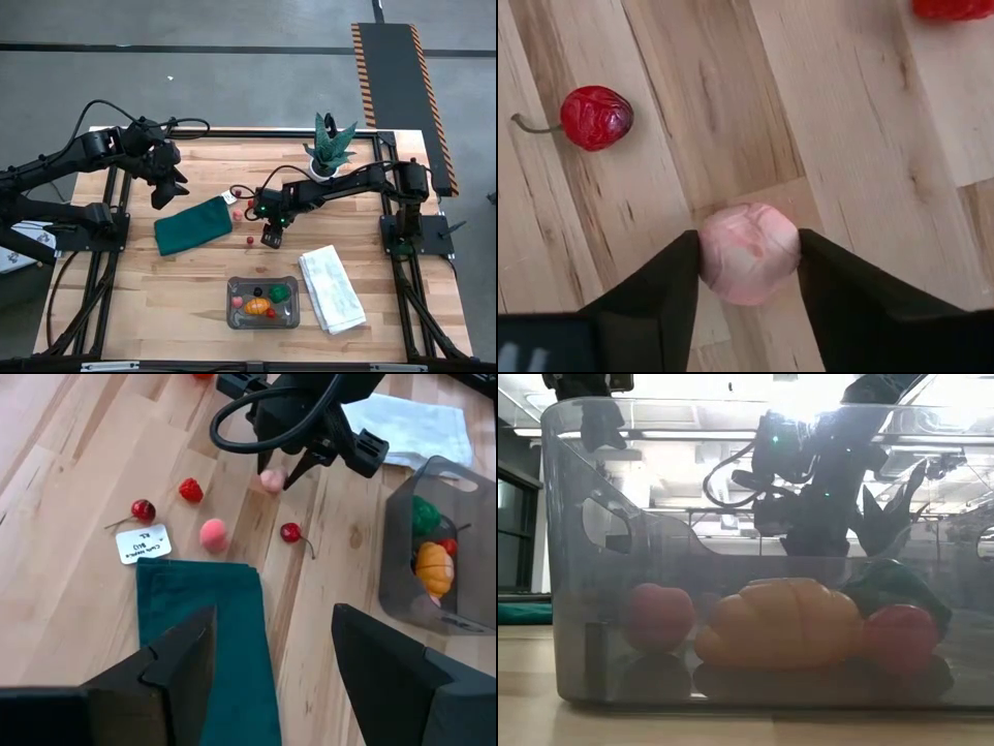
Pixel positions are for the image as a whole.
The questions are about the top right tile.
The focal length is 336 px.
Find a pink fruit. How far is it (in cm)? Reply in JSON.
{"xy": [747, 251], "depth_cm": 9.7}
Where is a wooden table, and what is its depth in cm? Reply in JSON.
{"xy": [506, 196], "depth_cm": 13.7}
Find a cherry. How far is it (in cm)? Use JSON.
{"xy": [595, 117], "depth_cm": 11.0}
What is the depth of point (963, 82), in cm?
10.6
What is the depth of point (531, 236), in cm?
13.6
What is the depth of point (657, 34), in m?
0.123
